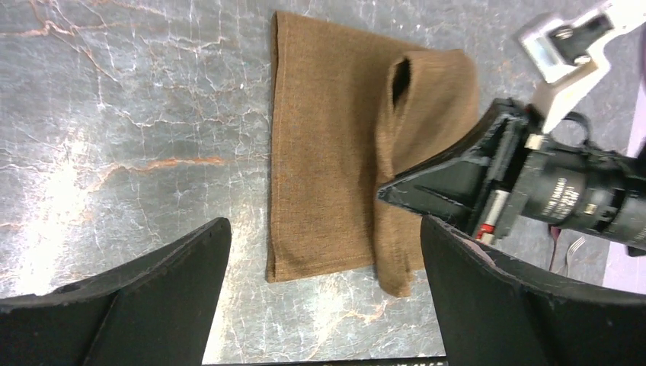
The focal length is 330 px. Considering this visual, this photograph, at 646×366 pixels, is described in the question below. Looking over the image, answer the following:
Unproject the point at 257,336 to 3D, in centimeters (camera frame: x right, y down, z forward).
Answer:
(-6.3, 13.6, 29.2)

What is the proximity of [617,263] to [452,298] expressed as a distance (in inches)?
32.26

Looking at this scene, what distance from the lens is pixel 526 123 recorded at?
21.3 centimetres

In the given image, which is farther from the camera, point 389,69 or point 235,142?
point 389,69

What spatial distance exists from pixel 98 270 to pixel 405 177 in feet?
0.775

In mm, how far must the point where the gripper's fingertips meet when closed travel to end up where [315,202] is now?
162

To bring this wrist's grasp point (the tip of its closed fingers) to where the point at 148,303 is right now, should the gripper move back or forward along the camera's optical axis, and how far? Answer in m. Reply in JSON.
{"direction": "back", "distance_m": 0.068}

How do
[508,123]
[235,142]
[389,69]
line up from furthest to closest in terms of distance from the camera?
[389,69]
[235,142]
[508,123]

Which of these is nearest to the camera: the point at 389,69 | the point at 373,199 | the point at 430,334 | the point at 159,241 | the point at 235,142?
the point at 159,241

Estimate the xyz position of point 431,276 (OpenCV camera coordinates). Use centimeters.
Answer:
(4.2, 3.8, 13.4)

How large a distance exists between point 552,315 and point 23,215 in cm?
27.5

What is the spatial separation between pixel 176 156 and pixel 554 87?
0.264 m

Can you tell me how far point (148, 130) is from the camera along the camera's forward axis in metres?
0.237

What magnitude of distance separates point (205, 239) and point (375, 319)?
292 mm

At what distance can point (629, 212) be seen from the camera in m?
0.210

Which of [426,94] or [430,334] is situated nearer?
[426,94]

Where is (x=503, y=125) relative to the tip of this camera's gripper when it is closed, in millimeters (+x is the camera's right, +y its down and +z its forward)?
(118, -57, 67)

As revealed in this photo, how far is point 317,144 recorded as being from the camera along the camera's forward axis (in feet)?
1.009

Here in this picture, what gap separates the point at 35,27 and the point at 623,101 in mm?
919

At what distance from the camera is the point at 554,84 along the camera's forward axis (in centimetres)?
20.4

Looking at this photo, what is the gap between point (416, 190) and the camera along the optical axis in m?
0.269

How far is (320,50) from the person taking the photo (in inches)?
11.92

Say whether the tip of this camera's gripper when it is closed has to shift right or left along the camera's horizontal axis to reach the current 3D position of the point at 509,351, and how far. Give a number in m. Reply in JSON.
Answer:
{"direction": "right", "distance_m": 0.045}

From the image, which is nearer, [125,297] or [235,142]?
[125,297]

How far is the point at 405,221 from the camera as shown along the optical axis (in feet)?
1.131

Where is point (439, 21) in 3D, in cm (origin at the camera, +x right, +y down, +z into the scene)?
(13.1, -19.0, 38.2)

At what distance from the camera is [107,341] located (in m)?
0.066
